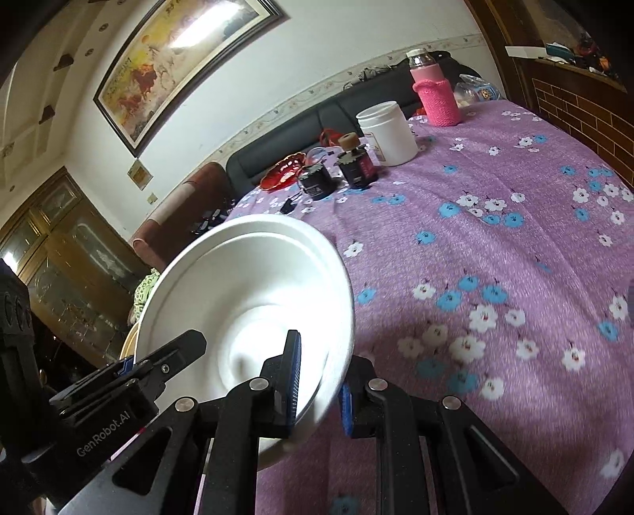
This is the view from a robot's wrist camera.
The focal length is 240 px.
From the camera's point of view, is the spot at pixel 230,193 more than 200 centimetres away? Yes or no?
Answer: No
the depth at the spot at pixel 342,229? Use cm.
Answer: 33.6 centimetres
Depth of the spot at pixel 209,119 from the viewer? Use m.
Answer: 1.533 metres
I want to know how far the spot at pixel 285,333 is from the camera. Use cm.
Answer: 15.1 centimetres
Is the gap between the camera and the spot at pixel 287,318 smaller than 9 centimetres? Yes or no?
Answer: No
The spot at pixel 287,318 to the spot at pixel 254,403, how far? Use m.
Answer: 0.086 metres
